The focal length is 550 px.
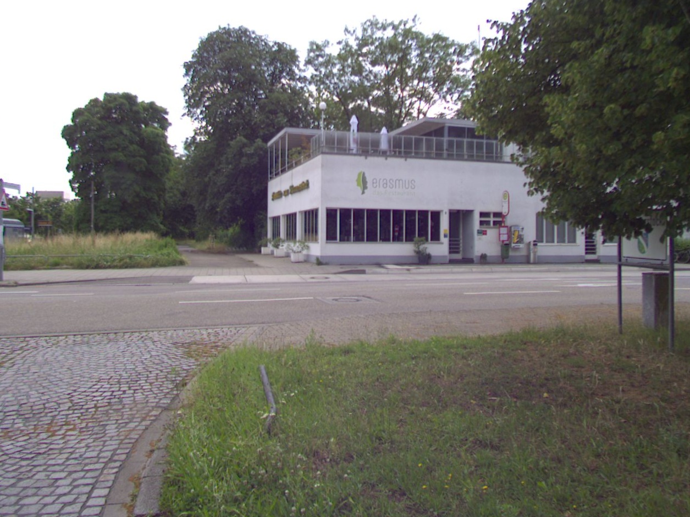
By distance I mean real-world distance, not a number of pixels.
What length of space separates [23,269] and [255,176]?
1967 centimetres

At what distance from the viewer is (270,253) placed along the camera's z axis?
3457 centimetres

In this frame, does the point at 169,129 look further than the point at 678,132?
Yes

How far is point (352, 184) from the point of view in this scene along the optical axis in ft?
82.2

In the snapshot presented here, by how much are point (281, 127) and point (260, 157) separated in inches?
117

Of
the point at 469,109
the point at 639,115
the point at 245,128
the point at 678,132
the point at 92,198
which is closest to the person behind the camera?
the point at 678,132

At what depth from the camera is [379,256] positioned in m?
25.6

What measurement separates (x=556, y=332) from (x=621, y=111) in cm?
407

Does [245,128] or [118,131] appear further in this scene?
[118,131]

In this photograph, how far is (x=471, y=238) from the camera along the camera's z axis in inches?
1076

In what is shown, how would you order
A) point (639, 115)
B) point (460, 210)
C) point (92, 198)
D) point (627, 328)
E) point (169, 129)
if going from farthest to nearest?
1. point (169, 129)
2. point (92, 198)
3. point (460, 210)
4. point (627, 328)
5. point (639, 115)

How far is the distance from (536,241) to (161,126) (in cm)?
5604

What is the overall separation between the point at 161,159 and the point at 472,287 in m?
57.9

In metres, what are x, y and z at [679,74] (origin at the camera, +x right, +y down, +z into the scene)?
(2.53, -1.36, 4.23)

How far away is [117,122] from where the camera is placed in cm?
6489

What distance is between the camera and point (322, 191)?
24.6 meters

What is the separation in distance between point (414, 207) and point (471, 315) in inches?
631

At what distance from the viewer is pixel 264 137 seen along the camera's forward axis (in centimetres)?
3792

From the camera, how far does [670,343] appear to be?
265 inches

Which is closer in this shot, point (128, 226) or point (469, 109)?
point (469, 109)

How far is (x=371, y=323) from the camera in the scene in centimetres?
946

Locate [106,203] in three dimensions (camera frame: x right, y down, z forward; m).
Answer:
(-29.18, -6.59, 65.52)

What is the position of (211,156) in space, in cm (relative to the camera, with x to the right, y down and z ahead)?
(-972, -719, 3913)
